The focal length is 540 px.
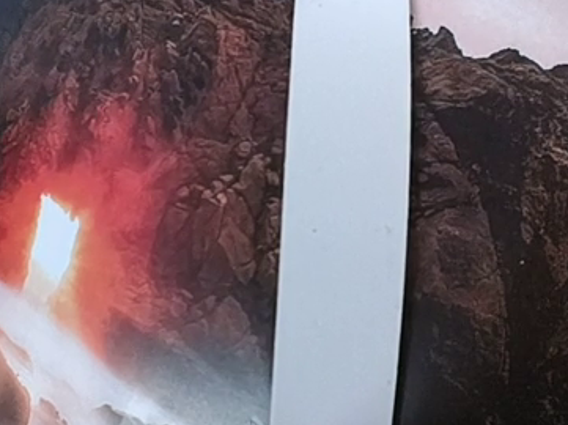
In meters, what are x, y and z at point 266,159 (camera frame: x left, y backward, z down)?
(0.004, -0.125, -0.012)

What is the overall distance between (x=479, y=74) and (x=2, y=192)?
153 millimetres

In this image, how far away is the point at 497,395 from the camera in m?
0.10

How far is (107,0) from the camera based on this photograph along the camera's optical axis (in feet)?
0.52

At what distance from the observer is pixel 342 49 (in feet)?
0.39

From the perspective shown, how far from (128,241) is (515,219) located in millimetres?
97

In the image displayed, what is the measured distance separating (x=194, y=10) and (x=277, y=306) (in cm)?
8.3

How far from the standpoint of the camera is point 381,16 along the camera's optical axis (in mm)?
117

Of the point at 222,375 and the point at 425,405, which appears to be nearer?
the point at 425,405

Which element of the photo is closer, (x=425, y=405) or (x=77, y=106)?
(x=425, y=405)

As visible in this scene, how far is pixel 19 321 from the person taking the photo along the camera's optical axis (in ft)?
0.52

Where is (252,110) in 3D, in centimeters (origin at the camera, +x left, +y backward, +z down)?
(0.8, -12.9, -2.4)

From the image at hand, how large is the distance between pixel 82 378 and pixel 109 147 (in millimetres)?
67

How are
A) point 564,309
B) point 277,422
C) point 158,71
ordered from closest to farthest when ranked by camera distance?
point 564,309 → point 277,422 → point 158,71

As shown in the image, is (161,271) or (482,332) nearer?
(482,332)

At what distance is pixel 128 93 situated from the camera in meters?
0.15

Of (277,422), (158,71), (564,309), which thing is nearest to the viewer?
(564,309)

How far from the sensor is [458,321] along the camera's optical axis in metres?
0.10

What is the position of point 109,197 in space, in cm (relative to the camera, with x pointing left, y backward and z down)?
(4.9, -14.6, -0.5)

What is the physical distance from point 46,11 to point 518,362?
7.13 inches

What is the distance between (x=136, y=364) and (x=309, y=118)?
0.252 ft

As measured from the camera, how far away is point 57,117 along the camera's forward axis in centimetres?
16.1

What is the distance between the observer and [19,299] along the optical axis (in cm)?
16.0
